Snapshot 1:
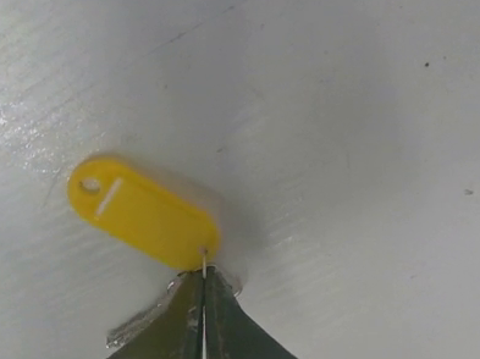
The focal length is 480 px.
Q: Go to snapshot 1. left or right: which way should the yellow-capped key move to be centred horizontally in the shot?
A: Right.
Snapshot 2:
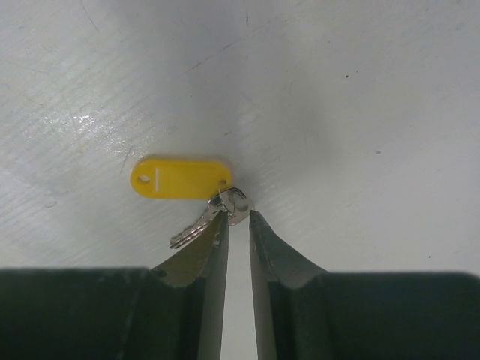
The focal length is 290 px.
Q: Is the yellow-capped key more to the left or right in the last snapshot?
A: Left.
